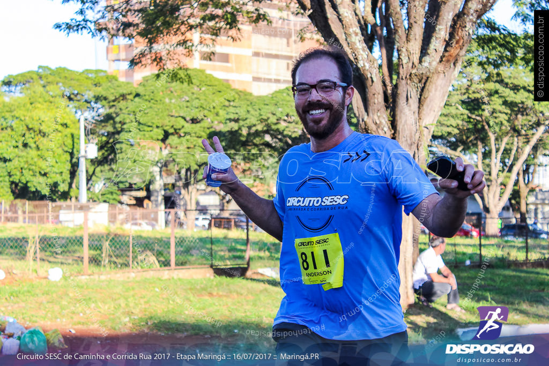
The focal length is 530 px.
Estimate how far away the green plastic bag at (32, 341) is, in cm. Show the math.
Opposite edges: (19, 341), (46, 341)
Real span: about 28.7 cm
Span in pixels = 46 - 19 = 27 px
Distance = focal length * real span / span in pixels = 530 * 28.7 / 27 = 563.4 cm
